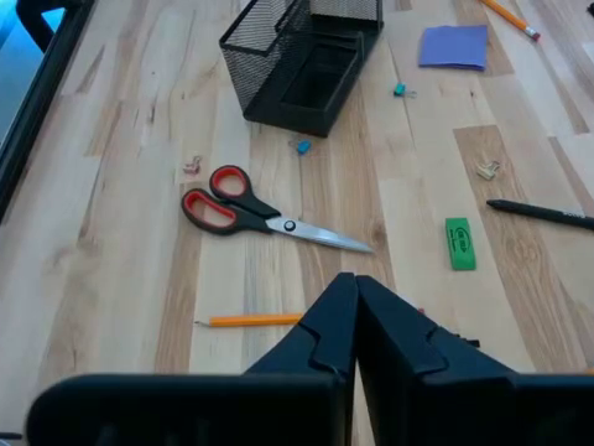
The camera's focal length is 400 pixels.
Input: Looking at this photo, which side of the green eraser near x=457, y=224 holds the scissors, right or left?
Output: Left.
Input: To put the green eraser at the image centre by sliding the object itself, should it move left or right?
Output: Left.
